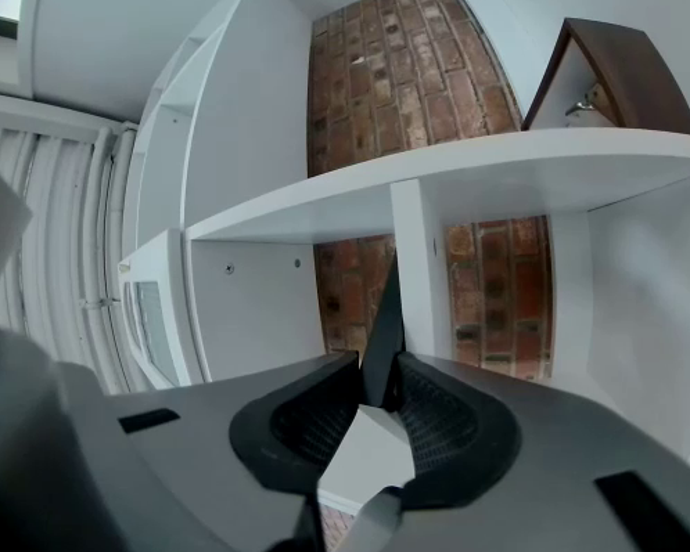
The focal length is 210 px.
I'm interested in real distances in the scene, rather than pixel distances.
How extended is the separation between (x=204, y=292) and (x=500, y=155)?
29.0cm

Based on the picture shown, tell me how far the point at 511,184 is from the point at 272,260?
30.9cm

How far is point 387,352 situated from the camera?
0.109 m

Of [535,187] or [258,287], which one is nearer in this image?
[535,187]

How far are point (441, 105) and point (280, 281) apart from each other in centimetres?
46.3

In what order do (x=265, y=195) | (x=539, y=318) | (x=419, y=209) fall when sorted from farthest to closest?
(x=539, y=318), (x=265, y=195), (x=419, y=209)

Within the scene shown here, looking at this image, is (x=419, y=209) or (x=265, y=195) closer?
(x=419, y=209)

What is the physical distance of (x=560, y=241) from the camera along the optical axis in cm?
20.1

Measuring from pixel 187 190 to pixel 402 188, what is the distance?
0.846 feet

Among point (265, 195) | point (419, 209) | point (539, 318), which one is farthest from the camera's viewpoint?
point (539, 318)

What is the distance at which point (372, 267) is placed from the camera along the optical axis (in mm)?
436

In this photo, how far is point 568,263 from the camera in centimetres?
19.7

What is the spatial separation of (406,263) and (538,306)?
375 millimetres

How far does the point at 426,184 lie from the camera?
0.325ft

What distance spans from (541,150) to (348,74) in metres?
0.587

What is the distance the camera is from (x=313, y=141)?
0.471 meters

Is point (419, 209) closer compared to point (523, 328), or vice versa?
point (419, 209)

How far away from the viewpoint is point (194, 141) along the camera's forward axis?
0.693 feet

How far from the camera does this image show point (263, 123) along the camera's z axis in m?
0.306

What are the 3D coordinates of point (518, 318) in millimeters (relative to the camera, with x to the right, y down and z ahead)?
(313, 89, 308)

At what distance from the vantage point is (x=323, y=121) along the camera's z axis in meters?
0.451

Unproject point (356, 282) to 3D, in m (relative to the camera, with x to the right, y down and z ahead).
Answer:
(0.025, 0.015, 0.457)

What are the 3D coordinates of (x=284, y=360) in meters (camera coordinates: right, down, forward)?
(-0.097, 0.135, 0.328)
